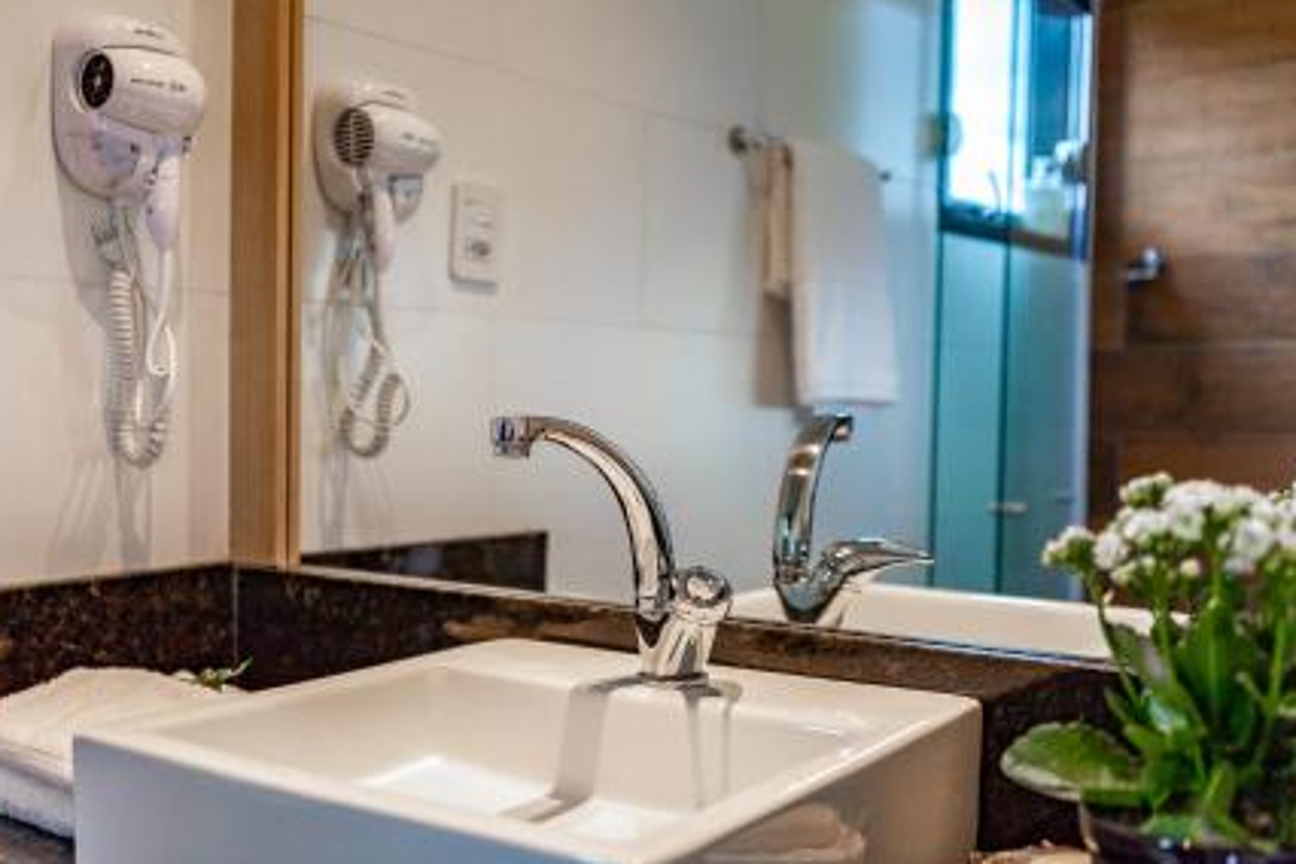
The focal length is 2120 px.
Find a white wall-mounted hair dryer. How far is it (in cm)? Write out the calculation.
Pixel: (138, 190)
Opposite edges: (120, 19), (147, 463)
Span in pixels = √((147 - 120)² + (463 - 19)²) = 445 px
Real span ≈ 33.1 cm
Distance = focal length · real span / span in pixels = 2120 · 33.1 / 445 = 157.7 cm
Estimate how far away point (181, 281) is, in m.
1.666
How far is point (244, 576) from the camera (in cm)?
168.0
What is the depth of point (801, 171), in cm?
149.6
